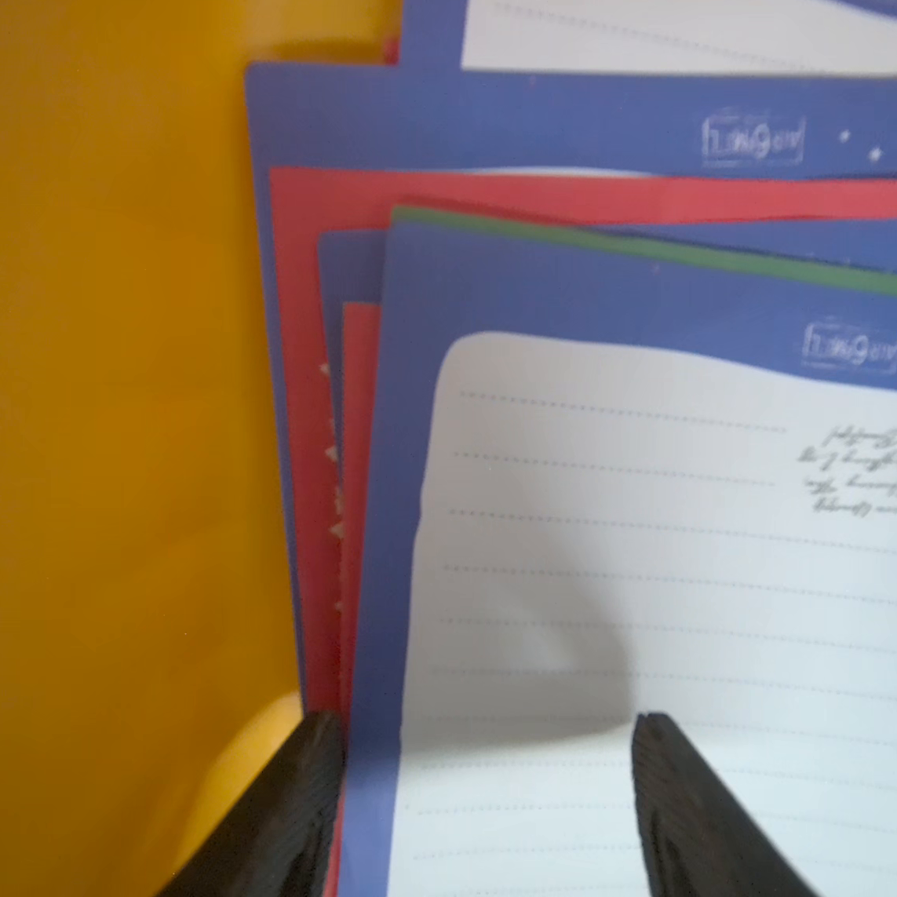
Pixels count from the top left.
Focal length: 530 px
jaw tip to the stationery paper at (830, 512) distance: 7.3 cm
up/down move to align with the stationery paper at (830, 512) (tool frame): 3.4 cm up
